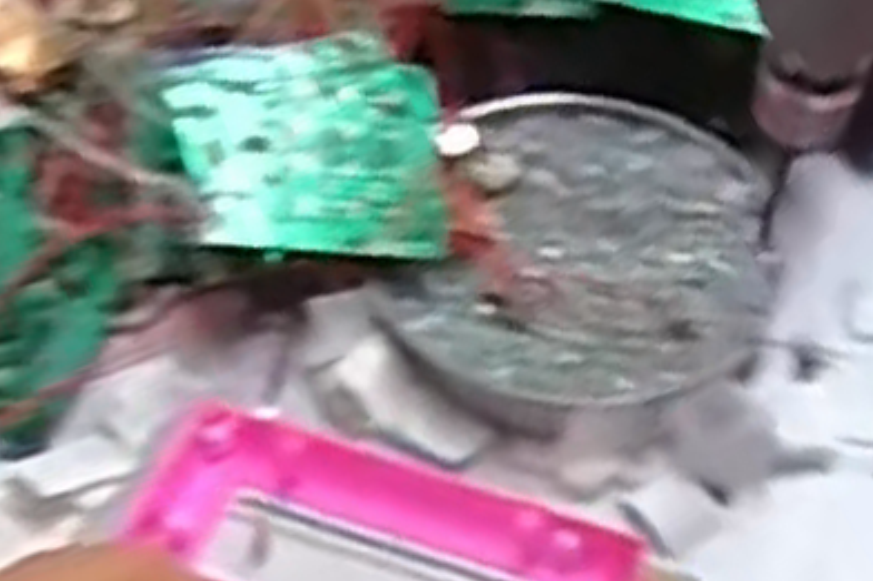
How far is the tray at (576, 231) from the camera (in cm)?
55.3
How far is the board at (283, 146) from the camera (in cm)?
53.4
